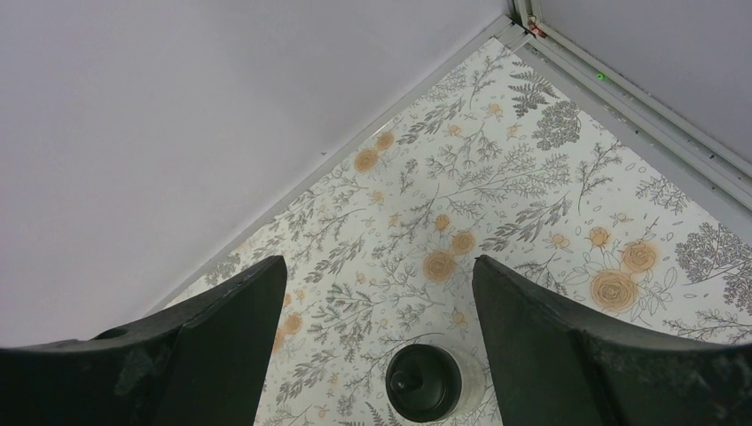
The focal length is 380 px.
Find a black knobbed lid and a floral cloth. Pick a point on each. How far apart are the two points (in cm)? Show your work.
Black knobbed lid: at (424, 379), depth ≈ 31.5 cm
Floral cloth: at (494, 175), depth ≈ 47.0 cm
Difference across the image ≈ 21.2 cm
Depth difference = 47.0 − 31.5 = 15.5 cm
Straight-line distance = √(difference across the image² + depth difference²) = √(21.2² + 15.5²) = 26.3 cm
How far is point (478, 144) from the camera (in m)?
0.495
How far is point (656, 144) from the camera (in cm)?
41.1
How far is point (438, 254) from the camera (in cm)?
47.0
